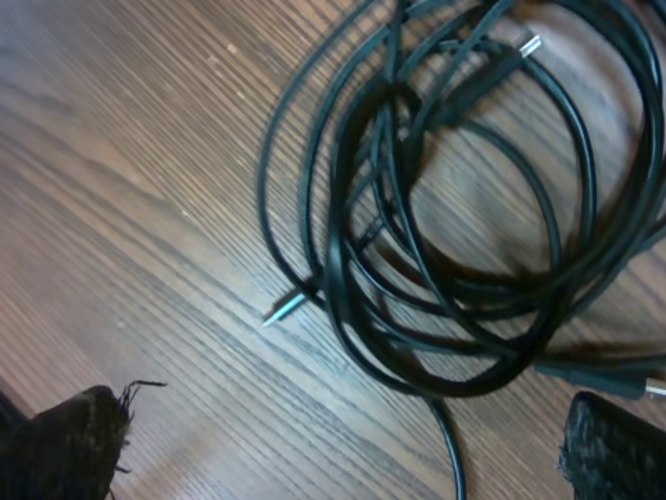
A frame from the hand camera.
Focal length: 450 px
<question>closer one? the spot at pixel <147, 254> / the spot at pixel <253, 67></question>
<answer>The spot at pixel <253, 67>, by the look of it.</answer>
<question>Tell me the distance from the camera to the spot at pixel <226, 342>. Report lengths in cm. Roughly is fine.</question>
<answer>23 centimeters from the camera.</answer>
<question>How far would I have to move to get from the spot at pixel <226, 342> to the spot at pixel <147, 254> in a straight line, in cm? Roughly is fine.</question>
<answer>Close to 6 centimeters.</answer>
